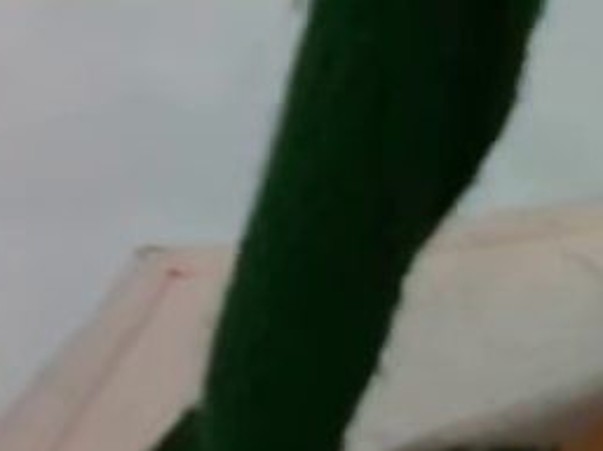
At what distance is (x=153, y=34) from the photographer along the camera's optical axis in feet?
1.73

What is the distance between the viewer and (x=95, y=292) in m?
0.42

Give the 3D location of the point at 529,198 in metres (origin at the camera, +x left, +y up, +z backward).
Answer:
(-0.065, 0.008, -0.403)

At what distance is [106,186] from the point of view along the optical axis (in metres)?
0.47

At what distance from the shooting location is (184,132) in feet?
1.56

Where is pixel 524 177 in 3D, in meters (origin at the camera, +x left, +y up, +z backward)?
(-0.065, 0.014, -0.412)

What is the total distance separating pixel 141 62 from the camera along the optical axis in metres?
0.52

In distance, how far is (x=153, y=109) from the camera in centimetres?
49.1

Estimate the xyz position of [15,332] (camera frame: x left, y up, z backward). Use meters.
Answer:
(0.081, -0.030, -0.422)

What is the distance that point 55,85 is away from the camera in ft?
1.70

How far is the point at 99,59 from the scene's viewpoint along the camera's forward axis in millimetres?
525

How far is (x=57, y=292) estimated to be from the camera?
431 millimetres
